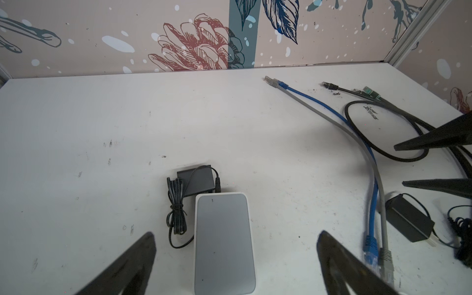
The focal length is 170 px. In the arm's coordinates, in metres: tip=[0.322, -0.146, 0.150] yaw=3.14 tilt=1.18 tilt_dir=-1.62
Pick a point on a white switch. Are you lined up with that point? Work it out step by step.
White switch: at (221, 242)
Where the gripper would land if lowered vertically: (223, 268)
Error right in the image: about -0.003 m
Error up in the image: about 0.023 m
Image right, in the arm's axes = (cos(yaw), sin(yaw)) = (cos(3.14), sin(3.14)) = (-1.000, 0.002)
Image up, in the arm's axes = (-sin(yaw), cos(yaw)) = (-0.002, -1.000)
Move = error right * image right + error up * image up = -0.003 * (-1.000, 0.002) + 0.023 * (-0.002, -1.000) = (0.003, -0.023) m
New position = tip + move = (0.322, -0.146) + (0.003, -0.023) = (0.325, -0.169) m
Length of the move = sqrt(0.003^2 + (-0.023)^2) = 0.023 m
Lined up (within 0.02 m)? 0.023 >= 0.02, so no
